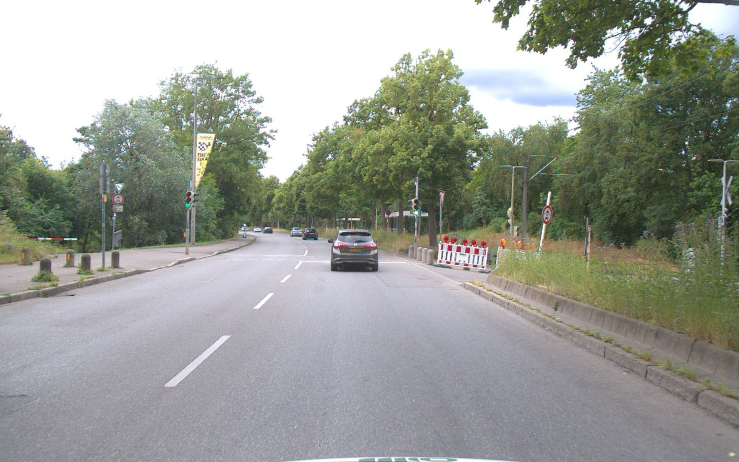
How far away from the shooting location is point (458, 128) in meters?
34.7

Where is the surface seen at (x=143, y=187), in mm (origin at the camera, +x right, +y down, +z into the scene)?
(-16710, -2731, 44740)

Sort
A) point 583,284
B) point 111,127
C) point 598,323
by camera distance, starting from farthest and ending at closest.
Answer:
point 111,127, point 583,284, point 598,323

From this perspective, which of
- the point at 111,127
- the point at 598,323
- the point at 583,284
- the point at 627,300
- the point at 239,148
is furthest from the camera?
the point at 239,148

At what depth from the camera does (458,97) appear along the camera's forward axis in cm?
3679

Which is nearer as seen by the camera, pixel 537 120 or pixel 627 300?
pixel 627 300

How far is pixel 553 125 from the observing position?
2557 inches

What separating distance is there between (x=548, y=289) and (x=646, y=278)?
3.54 metres

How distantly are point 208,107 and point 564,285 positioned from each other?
201ft

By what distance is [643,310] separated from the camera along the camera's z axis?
27.1 feet

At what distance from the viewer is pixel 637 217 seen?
144 feet

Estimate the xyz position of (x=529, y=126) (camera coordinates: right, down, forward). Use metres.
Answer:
(16.03, -9.99, 64.73)

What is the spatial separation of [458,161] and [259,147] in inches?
1393

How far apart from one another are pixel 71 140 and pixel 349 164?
2618 centimetres

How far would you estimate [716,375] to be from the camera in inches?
233

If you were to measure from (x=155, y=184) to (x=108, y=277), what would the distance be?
2871 centimetres

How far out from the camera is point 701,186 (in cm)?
3869

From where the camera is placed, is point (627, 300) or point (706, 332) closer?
point (706, 332)

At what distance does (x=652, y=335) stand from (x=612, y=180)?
39108 millimetres

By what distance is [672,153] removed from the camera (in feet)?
124

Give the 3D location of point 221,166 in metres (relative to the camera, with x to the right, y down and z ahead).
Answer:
(-14.84, -5.54, 59.83)

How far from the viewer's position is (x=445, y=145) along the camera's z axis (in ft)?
116
